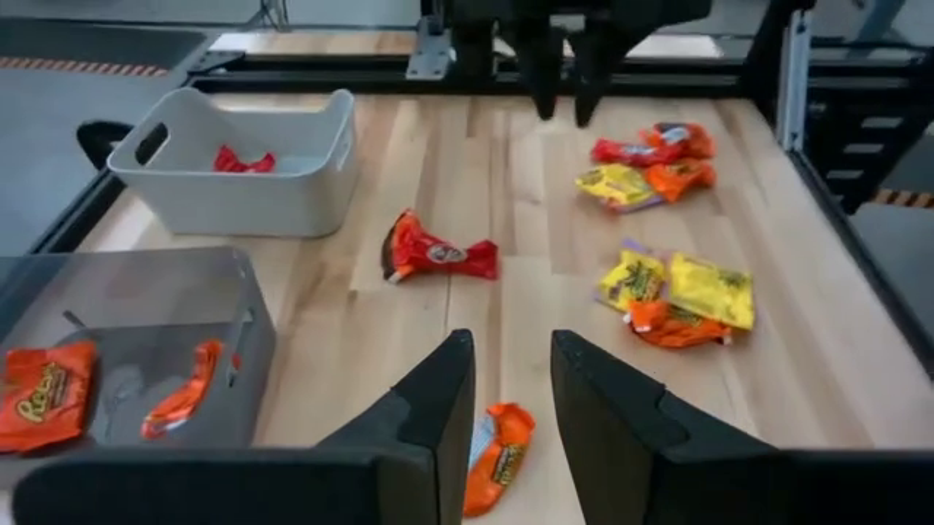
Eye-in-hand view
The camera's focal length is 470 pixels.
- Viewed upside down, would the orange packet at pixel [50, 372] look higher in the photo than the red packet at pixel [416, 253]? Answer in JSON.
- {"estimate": "yes"}
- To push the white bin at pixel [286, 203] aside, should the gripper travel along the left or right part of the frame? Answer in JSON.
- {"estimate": "left"}
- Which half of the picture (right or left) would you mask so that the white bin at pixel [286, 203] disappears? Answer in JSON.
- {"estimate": "left"}
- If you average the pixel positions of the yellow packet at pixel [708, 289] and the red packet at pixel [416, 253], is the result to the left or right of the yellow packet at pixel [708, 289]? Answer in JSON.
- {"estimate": "left"}
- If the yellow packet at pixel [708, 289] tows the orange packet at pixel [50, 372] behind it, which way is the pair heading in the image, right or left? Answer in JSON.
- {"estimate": "right"}
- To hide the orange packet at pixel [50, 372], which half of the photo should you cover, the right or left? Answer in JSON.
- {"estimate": "left"}
